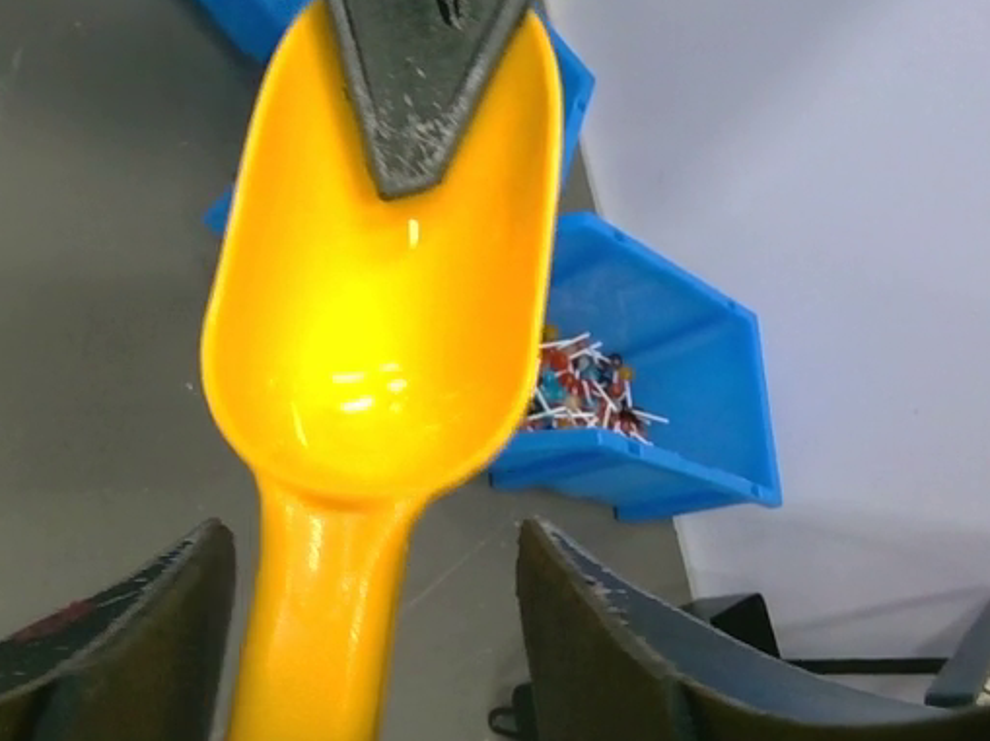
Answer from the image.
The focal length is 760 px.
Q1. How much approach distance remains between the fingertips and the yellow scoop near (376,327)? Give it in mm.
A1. about 36 mm

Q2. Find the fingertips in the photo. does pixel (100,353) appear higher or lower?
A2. higher

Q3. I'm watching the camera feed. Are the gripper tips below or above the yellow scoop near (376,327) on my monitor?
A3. below

